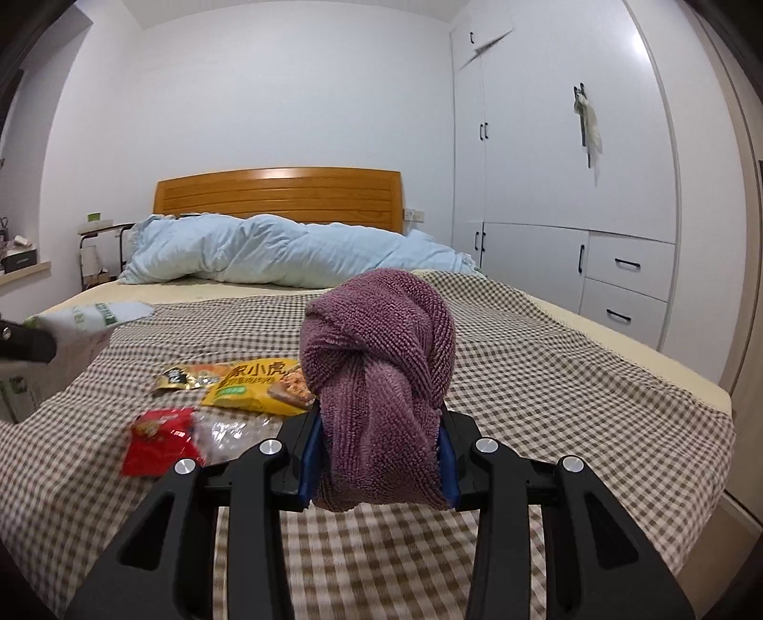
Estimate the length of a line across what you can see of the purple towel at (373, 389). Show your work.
Real size: about 4.7 cm
Opposite edges: (310, 391), (448, 388)
Size in the image = sqrt((448 - 310)^2 + (391 - 388)^2) = 138 px
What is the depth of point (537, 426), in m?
0.253
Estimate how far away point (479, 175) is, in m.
1.719
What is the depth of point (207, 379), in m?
0.306
